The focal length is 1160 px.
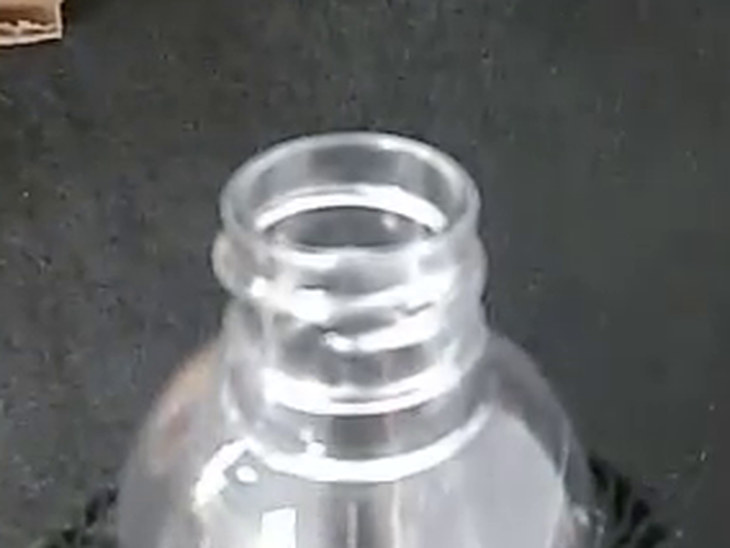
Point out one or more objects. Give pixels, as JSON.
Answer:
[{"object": "clear bottle", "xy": [356, 420]}]

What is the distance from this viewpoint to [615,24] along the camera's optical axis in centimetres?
20.2

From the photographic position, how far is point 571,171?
0.207 metres

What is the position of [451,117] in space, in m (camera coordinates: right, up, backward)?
(0.015, 0.027, -0.204)

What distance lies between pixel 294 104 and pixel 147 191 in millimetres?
30

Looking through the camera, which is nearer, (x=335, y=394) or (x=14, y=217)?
(x=335, y=394)

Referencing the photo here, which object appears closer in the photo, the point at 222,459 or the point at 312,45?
the point at 222,459

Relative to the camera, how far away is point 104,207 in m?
0.207

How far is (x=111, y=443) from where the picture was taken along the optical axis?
217 mm

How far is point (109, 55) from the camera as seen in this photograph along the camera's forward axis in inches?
7.92

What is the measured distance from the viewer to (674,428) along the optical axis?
0.717ft

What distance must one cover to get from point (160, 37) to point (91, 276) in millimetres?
44

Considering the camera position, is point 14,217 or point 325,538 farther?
point 14,217

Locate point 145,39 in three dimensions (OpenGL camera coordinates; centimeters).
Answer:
(-3.7, 3.9, -20.1)

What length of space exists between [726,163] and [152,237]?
10.3cm

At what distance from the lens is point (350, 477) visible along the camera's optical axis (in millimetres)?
111

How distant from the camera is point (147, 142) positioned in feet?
0.671

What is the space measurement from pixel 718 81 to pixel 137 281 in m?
0.108
